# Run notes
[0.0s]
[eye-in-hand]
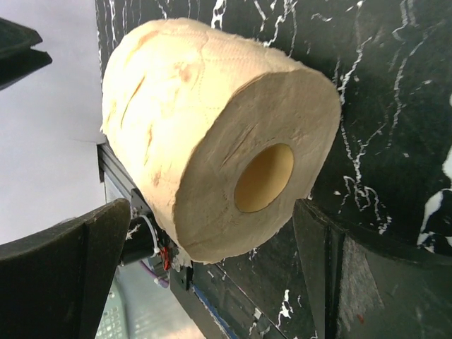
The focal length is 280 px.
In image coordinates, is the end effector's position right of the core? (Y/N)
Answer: N.
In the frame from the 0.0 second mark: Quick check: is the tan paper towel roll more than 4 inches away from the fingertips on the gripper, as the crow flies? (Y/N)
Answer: N.
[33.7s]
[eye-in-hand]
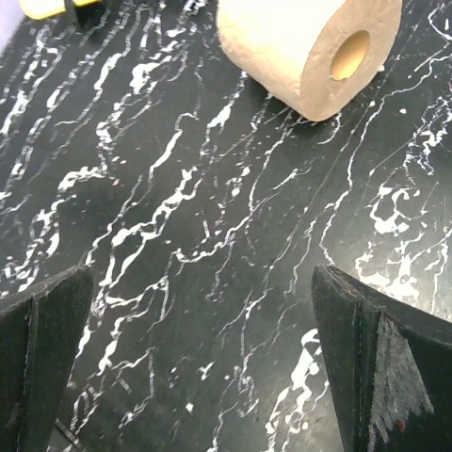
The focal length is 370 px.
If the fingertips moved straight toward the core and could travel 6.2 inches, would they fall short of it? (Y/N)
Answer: Y.
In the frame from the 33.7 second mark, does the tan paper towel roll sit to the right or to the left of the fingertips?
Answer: right
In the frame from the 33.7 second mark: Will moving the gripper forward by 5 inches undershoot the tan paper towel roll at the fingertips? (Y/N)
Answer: Y.
